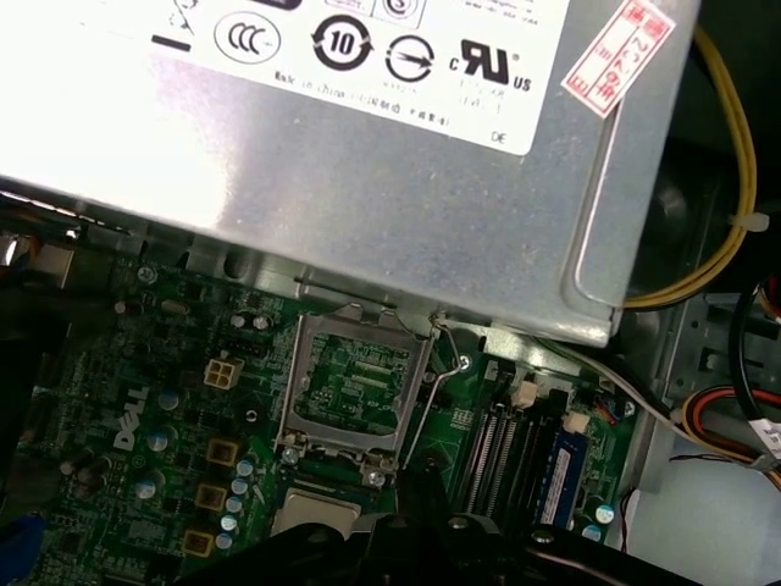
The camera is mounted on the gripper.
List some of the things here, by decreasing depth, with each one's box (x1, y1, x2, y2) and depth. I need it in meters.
- green computer motherboard: [20, 256, 635, 586]; 0.193 m
- blue RAM module: [536, 431, 588, 529]; 0.179 m
- yellow cable bundle: [625, 27, 757, 309]; 0.127 m
- silver metal power supply: [0, 0, 698, 344]; 0.058 m

